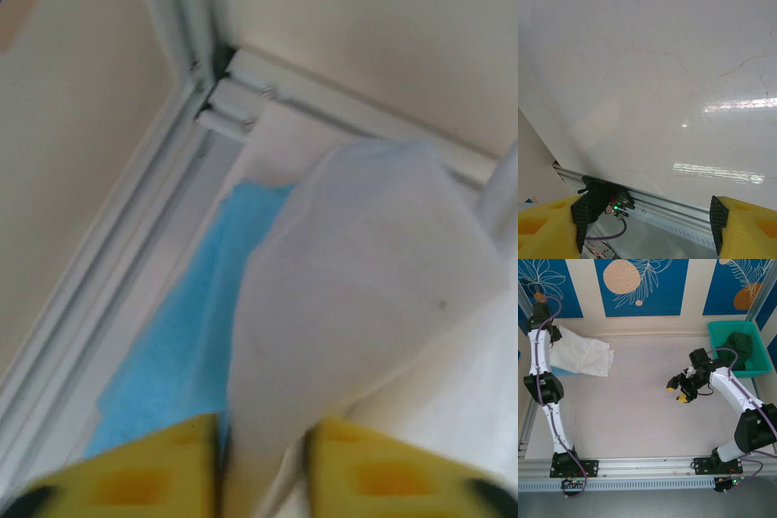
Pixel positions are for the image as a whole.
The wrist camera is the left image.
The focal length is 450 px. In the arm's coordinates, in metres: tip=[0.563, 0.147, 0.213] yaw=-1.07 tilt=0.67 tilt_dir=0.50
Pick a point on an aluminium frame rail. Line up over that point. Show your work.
Aluminium frame rail: at (118, 260)
Where the gripper would land: (261, 436)
Offset right in the picture ~ -0.097 m
Offset up in the picture ~ 0.088 m
Picture right, in the arm's axes = (cos(yaw), sin(yaw)) = (cos(-1.07), sin(-1.07)) = (0.480, -0.877)
Picture up, in the arm's axes = (-sin(yaw), cos(yaw)) = (0.877, 0.480)
Move = offset right * picture right + offset up * picture up = -0.097 * (0.480, -0.877) + 0.088 * (0.877, 0.480) = (0.031, 0.127) m
New position = tip + move = (0.563, 0.147) + (0.031, 0.127) = (0.594, 0.274) m
Length of the move = sqrt(0.031**2 + 0.127**2) = 0.131 m
Lined up to begin with (within 0.02 m)? 0.131 >= 0.02, so no
